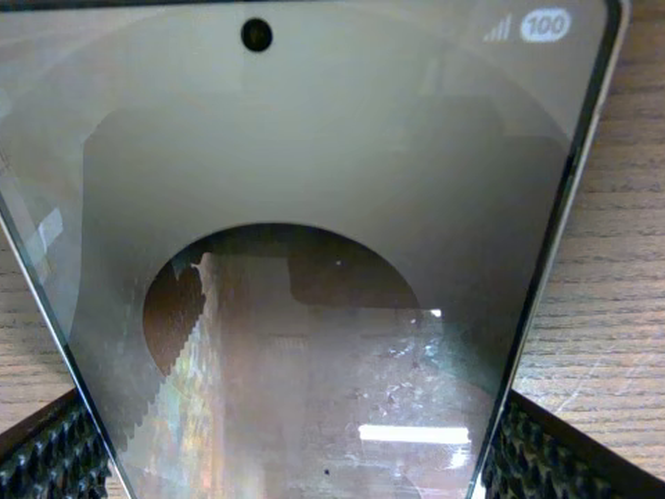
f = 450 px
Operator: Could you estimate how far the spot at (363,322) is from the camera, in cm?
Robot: 7.8
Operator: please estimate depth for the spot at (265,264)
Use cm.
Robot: 7.1
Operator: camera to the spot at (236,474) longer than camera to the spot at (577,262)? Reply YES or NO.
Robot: YES
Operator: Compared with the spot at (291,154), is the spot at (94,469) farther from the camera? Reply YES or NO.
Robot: YES
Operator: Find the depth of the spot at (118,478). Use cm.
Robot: 10.2
